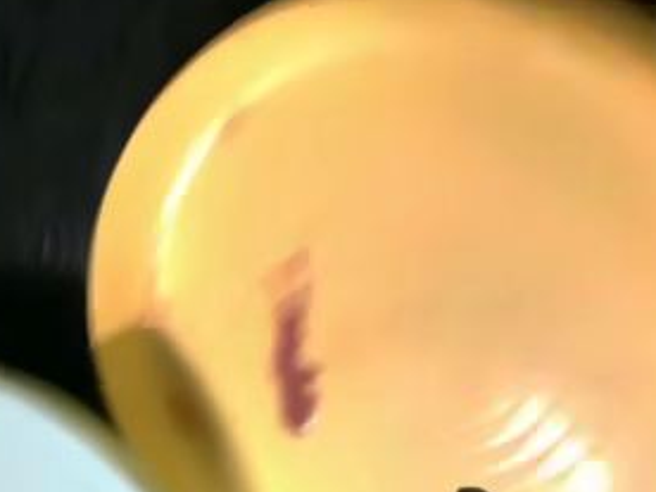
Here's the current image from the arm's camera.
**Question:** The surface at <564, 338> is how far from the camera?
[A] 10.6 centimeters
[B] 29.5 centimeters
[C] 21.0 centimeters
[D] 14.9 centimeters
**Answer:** C

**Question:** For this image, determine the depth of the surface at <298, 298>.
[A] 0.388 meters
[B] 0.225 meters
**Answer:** B

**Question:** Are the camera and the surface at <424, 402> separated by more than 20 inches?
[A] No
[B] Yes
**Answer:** A

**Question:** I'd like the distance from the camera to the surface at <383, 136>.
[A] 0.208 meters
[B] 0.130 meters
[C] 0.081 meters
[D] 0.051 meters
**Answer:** A

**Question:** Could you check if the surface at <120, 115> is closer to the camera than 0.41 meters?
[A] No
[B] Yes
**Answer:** B

